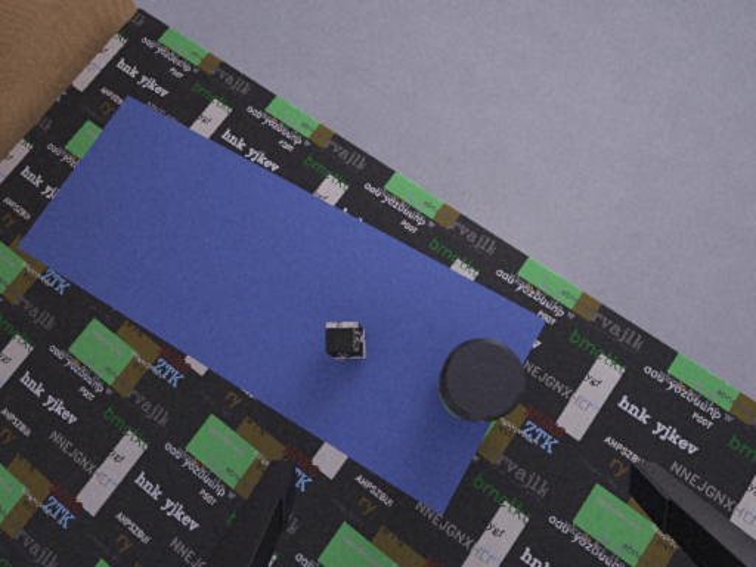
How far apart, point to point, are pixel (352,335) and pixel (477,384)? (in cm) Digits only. 12.8
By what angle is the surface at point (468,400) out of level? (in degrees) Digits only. 1
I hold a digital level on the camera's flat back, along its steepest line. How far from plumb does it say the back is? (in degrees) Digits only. 76
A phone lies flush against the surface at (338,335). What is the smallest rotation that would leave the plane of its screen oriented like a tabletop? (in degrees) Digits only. 0
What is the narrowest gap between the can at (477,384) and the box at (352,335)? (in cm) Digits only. 7.6
